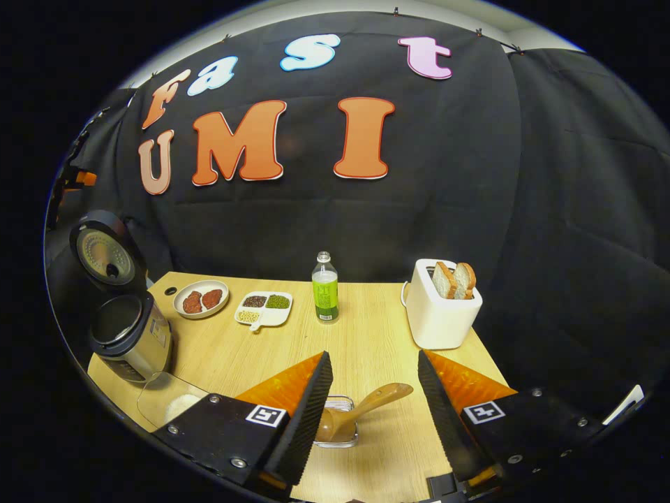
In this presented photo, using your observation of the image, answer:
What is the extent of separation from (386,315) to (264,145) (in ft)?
2.169

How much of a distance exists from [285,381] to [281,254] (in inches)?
26.39

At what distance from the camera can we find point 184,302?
1.920 ft

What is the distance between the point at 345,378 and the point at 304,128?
722mm

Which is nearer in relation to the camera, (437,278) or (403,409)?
(403,409)

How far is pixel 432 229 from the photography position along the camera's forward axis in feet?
2.175

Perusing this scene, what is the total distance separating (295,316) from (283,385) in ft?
1.598

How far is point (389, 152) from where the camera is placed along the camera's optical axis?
579 millimetres

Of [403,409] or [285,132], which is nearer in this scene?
[403,409]

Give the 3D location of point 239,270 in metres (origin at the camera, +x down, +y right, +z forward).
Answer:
(0.079, -0.367, 0.793)

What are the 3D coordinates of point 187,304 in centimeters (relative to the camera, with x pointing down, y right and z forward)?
(18.1, -47.5, 57.6)

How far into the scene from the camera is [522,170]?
0.531 m

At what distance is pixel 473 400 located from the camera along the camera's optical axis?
63 millimetres

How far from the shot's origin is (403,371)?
36.8 centimetres

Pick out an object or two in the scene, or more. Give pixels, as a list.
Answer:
- chopstick holder (340, 405)

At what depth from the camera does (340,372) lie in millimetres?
382

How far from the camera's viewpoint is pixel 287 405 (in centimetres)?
7.8
